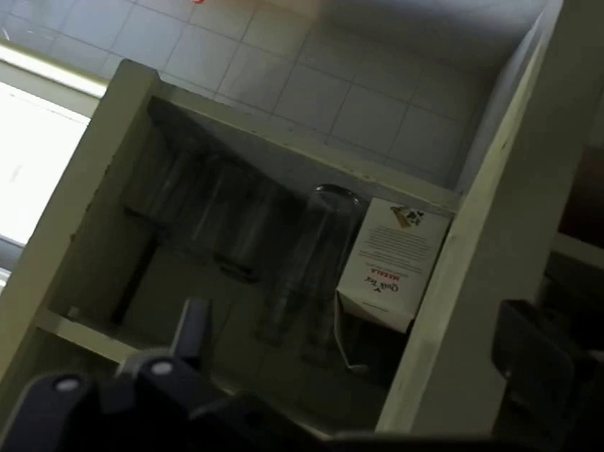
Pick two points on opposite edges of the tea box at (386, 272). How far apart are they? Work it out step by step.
Real size ~ 14.2 cm
Endpoints: (369, 319), (411, 207)
Size in pixels = sqrt((411 - 369)**2 + (319 - 207)**2) = 120 px
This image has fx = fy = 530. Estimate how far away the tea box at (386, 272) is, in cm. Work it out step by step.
Depth = focal length * real size / size in pixels = 530 * 14.2 / 120 = 62.7 cm
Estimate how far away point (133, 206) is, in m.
0.692
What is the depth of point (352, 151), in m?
0.918
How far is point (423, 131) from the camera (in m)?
0.920
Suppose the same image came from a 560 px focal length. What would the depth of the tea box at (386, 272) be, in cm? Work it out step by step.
Depth = focal length * real size / size in pixels = 560 * 14.2 / 120 = 66.3 cm
